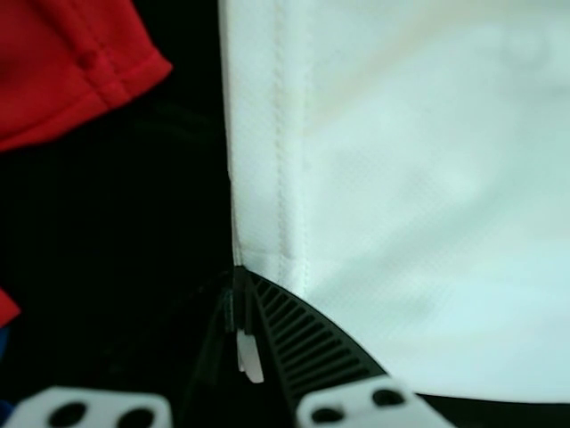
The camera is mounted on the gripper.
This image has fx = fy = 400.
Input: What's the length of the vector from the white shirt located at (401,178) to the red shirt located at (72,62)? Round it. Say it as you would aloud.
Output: Ten centimetres
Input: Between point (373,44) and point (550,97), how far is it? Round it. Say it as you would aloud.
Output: Six centimetres
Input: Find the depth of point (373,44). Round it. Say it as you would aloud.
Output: Twelve centimetres
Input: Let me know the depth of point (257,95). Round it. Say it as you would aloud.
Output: Twelve centimetres
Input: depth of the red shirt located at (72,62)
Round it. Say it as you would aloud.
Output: Twelve centimetres
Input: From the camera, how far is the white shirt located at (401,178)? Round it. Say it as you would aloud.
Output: Thirteen centimetres
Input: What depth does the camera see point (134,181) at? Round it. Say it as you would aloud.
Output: Thirteen centimetres
